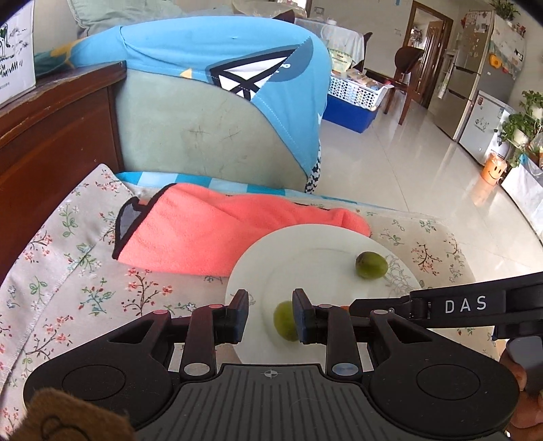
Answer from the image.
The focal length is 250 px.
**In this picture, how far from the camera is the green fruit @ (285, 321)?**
Around 7.8in.

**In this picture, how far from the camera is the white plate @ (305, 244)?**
Around 10.6in.

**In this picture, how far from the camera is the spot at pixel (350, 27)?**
Around 118.9in.

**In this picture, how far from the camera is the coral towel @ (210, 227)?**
Around 9.9in.

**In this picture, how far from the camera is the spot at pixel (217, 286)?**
Around 9.2in.

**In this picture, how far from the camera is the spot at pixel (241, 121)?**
Around 12.4in.

